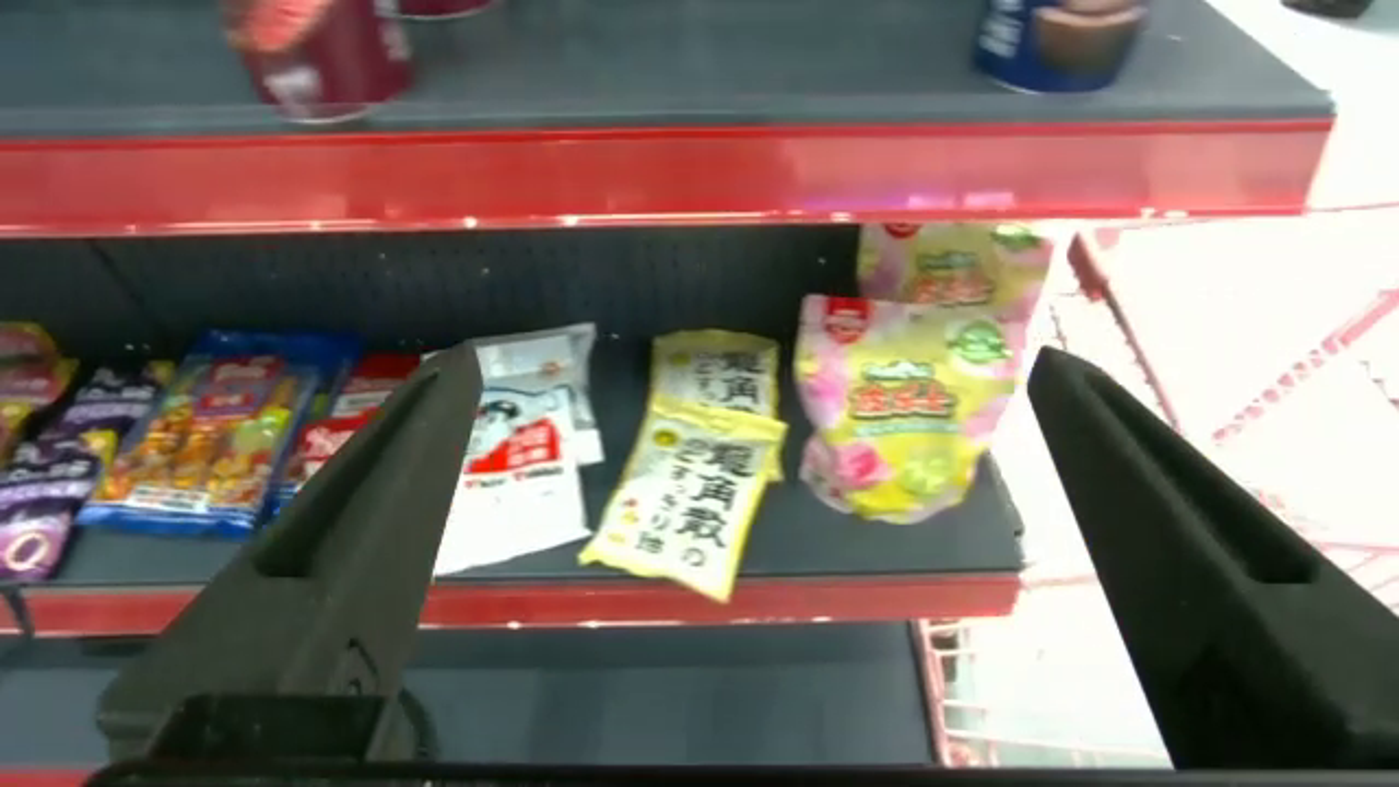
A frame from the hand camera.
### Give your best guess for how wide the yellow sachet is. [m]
0.123

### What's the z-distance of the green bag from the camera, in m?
0.575

